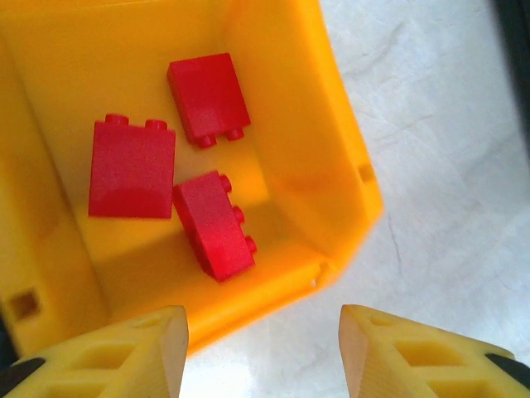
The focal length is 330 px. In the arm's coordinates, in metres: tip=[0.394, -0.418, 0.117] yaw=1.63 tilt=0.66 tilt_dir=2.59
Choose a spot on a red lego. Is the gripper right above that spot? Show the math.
Red lego: at (203, 83)
Going straight down, the gripper lands at: (210, 287)
Offset right in the picture: about 0.000 m
Offset up in the picture: about 0.098 m
Picture right, in the arm's axes = (cos(yaw), sin(yaw)) = (cos(1.63), sin(1.63)) = (-0.059, 0.998)
Picture up, in the arm's axes = (-sin(yaw), cos(yaw)) = (-0.998, -0.059)
Move = offset right * picture right + offset up * picture up = 0.000 * (-0.059, 0.998) + 0.098 * (-0.998, -0.059) = (-0.098, -0.006) m
Goal = tip + move = (0.394, -0.418) + (-0.098, -0.006) = (0.296, -0.424) m
Distance to move = sqrt((-0.098)^2 + (-0.006)^2) = 0.098 m
Lined up (within 0.02 m)? 0.098 >= 0.02, so no
